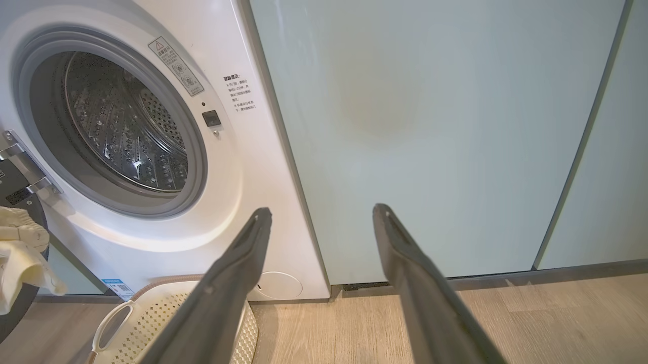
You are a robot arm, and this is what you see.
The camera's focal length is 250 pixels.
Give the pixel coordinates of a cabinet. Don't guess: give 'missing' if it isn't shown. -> (430, 127)
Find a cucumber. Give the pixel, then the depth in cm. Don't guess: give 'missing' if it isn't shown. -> missing
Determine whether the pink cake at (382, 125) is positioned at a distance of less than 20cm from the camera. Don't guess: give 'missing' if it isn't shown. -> missing
